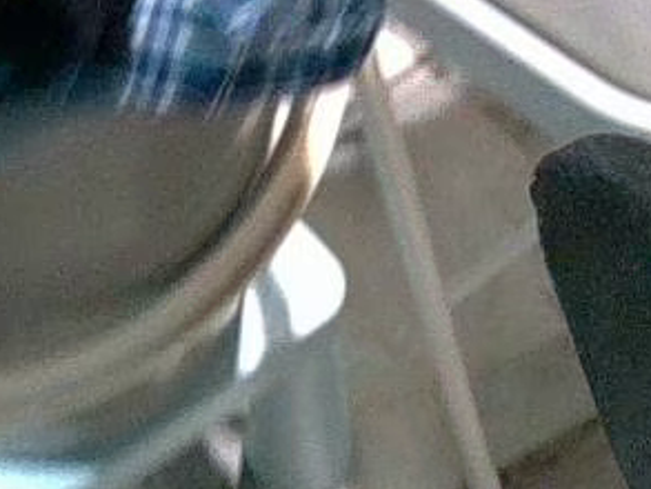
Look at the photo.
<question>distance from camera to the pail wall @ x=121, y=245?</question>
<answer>29.0 cm</answer>
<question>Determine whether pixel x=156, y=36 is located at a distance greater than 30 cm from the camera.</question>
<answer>no</answer>
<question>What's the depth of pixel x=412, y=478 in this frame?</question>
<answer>76.6 cm</answer>
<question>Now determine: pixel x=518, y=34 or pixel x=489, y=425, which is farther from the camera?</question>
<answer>pixel x=489, y=425</answer>
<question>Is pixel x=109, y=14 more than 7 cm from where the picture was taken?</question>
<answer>yes</answer>
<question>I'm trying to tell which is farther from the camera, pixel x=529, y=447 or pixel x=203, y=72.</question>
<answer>pixel x=529, y=447</answer>
